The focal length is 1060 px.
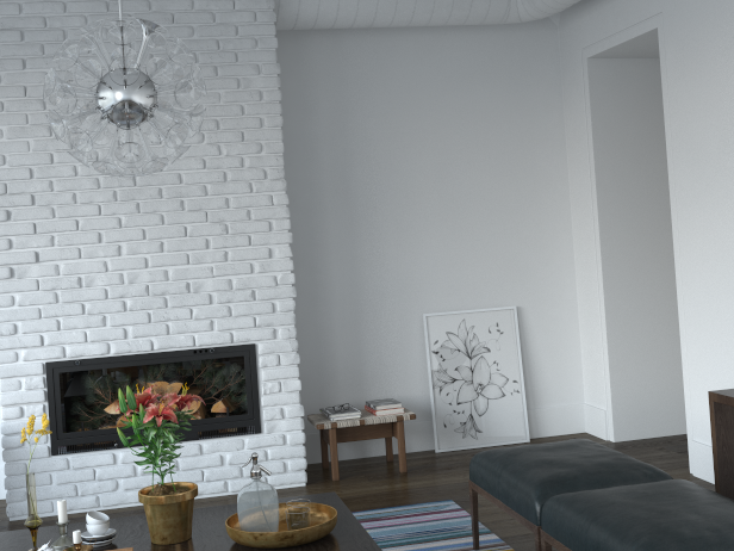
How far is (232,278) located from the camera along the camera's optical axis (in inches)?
238

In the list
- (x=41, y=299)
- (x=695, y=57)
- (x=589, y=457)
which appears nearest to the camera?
(x=589, y=457)

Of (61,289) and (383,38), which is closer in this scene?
(61,289)

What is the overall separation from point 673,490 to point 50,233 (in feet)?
12.1

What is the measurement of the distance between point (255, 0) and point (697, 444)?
11.4 ft

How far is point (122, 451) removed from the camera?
19.5ft

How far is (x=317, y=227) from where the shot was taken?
6732 mm

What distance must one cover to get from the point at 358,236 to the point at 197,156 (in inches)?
50.5

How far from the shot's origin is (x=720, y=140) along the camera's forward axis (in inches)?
205

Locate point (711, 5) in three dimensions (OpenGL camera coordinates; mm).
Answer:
(1709, 1337, -5181)

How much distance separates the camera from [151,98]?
11.9 feet

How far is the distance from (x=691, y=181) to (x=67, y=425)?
3.62 metres

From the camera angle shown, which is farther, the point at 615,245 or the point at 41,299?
the point at 615,245

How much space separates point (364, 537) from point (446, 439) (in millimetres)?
3291

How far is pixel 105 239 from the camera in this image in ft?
19.3

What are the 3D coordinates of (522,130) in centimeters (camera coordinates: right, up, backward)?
(104, 97, -701)

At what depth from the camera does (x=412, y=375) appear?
6.89 m

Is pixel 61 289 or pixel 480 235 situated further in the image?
pixel 480 235

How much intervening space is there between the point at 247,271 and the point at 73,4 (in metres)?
1.78

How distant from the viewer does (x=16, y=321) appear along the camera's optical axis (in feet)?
19.0

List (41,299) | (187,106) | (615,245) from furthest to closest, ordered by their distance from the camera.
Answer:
(615,245), (41,299), (187,106)

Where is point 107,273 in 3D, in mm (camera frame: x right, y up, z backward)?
(-1446, 11, -5899)
